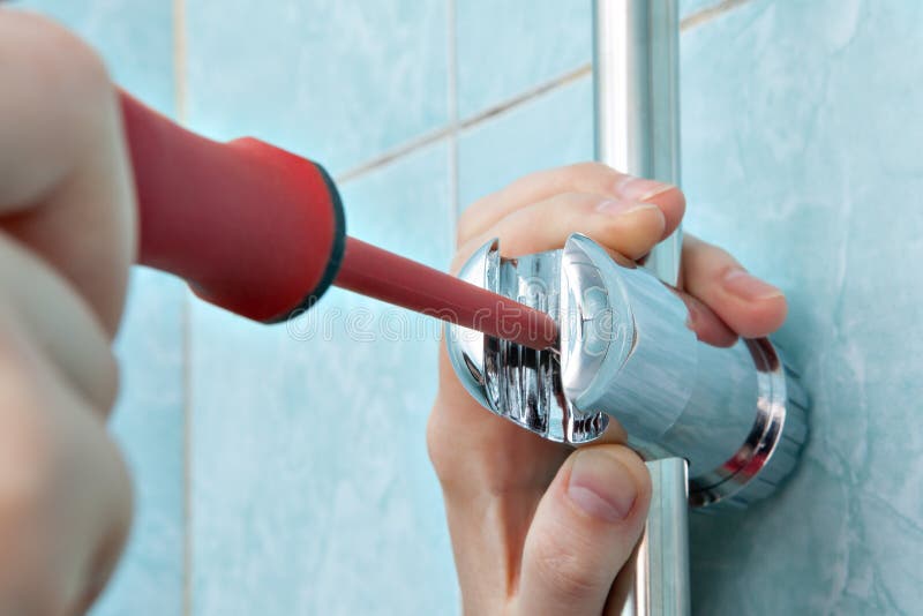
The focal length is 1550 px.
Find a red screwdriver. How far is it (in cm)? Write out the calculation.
Pixel: (283, 234)
Opposite edges: (134, 172), (553, 345)
Size in pixels = sqrt((553 - 134)**2 + (345 - 172)**2) = 453 px
Physical size ~ 9.5 cm
Depth = focal length * physical size / size in pixels = 1550 * 9.5 / 453 = 32.5 cm
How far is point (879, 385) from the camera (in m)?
0.471
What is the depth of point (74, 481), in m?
0.266
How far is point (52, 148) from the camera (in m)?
0.279
